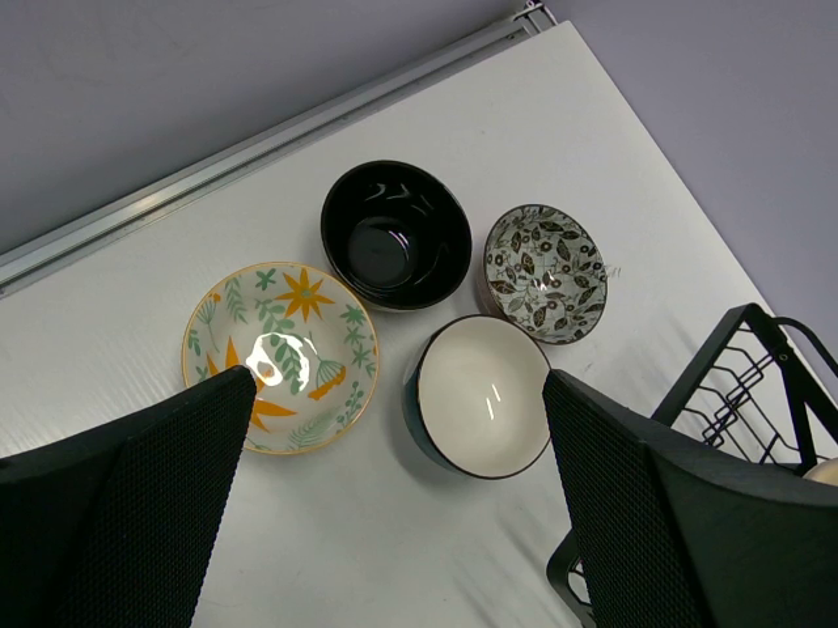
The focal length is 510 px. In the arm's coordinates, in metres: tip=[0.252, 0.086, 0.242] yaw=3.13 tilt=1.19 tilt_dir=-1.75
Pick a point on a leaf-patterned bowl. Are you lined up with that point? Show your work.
Leaf-patterned bowl: at (283, 319)
Where the gripper would land if lowered straight down: (283, 424)
Gap right in the picture ≈ -0.005 m
Gap up in the picture ≈ 0.073 m
Picture right, in the arm's axes = (cos(yaw), sin(yaw)) = (cos(3.13), sin(3.13)) = (-1.000, 0.012)
Picture up, in the arm's axes = (-sin(yaw), cos(yaw)) = (-0.012, -1.000)
Move = gap right · picture right + gap up · picture up = -0.005 · (-1.000, 0.012) + 0.073 · (-0.012, -1.000) = (0.004, -0.073) m
Target = tip + move = (0.252, 0.086) + (0.004, -0.073) = (0.256, 0.013) m
Distance to move = √(0.004² + (-0.073)²) = 0.073 m
Lined up (within 0.02 m)? 0.073 ≥ 0.02, so no
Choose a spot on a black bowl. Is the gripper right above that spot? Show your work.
Black bowl: at (394, 229)
Where the gripper would land if lowered straight down: (283, 424)
Gap right in the picture ≈ 0.074 m
Gap up in the picture ≈ 0.155 m
Picture right, in the arm's axes = (cos(yaw), sin(yaw)) = (cos(3.13), sin(3.13)) = (-1.000, 0.012)
Picture up, in the arm's axes = (-sin(yaw), cos(yaw)) = (-0.012, -1.000)
Move = gap right · picture right + gap up · picture up = 0.074 · (-1.000, 0.012) + 0.155 · (-0.012, -1.000) = (-0.076, -0.154) m
Target = tip + move = (0.252, 0.086) + (-0.076, -0.154) = (0.176, -0.068) m
Distance to move = √((-0.076)² + (-0.154)²) = 0.172 m
Lined up (within 0.02 m)? 0.172 ≥ 0.02, so no
